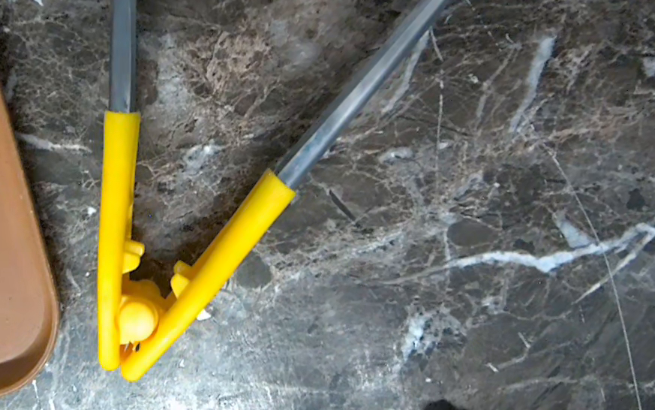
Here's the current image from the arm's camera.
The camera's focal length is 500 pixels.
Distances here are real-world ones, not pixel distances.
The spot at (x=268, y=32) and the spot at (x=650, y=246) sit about 19.2 centimetres from each other.
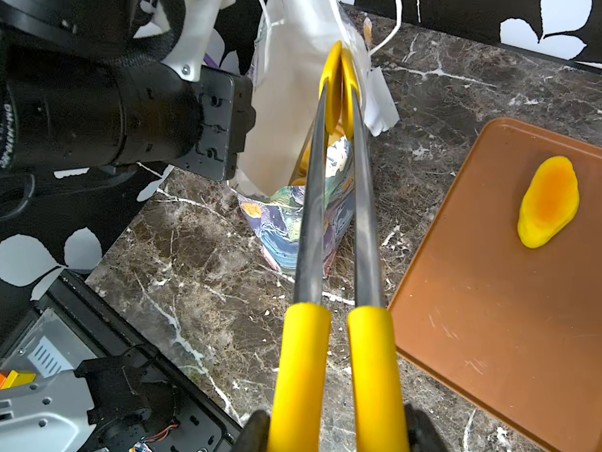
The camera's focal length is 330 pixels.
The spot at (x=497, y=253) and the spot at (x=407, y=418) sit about 41.9 centimetres from each other.
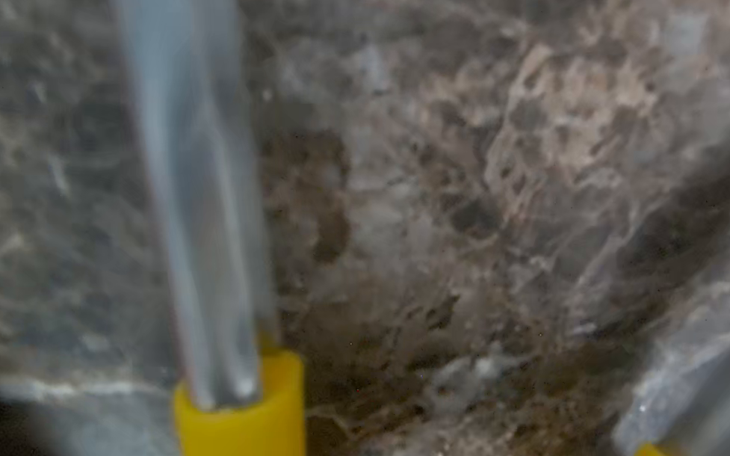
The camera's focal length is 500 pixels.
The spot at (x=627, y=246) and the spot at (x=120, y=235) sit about 8.2 centimetres from each other.
